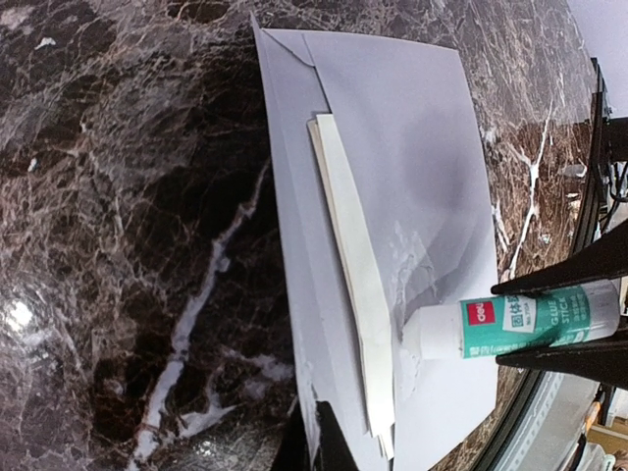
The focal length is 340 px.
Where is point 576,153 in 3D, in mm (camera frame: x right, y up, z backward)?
(278, 85, -261)

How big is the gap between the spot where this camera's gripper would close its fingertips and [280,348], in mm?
24

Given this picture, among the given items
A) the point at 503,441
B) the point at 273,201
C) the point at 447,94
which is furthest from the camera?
the point at 503,441

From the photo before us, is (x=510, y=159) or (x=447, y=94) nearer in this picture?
(x=447, y=94)

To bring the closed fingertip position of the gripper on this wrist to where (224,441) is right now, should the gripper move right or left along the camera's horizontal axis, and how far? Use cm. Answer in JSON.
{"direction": "left", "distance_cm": 3.0}

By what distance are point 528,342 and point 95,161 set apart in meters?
0.149

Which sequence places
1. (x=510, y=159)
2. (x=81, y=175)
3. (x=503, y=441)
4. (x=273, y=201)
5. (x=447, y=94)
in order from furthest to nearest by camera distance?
1. (x=503, y=441)
2. (x=510, y=159)
3. (x=447, y=94)
4. (x=273, y=201)
5. (x=81, y=175)

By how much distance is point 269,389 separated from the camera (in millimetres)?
103

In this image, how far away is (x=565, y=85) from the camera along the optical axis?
0.831 feet

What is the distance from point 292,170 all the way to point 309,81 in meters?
0.032

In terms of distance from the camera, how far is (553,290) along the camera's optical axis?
101 millimetres

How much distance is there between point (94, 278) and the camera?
7.7 cm

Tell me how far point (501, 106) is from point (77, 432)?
0.832ft

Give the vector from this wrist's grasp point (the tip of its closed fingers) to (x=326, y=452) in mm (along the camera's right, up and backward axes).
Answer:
(2, 6, 28)

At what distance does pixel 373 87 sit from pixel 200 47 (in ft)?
0.216

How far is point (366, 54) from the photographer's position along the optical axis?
0.117 meters

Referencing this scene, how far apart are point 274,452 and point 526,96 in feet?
0.865

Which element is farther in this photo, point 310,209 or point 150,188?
point 310,209

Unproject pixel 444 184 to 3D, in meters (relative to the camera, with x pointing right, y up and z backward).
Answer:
(0.061, 0.023, -0.140)

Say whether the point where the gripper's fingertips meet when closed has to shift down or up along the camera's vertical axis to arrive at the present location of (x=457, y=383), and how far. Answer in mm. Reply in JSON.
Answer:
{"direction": "down", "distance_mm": 24}

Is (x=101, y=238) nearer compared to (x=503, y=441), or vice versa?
(x=101, y=238)

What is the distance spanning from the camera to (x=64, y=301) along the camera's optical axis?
7.2 centimetres

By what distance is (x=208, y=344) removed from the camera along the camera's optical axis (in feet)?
0.305

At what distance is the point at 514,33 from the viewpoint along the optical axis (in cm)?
19.1

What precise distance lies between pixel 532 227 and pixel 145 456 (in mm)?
248

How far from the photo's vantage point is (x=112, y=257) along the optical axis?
0.079 meters

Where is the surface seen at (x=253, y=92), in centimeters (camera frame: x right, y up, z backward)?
(-1.6, 4.4, -9.6)
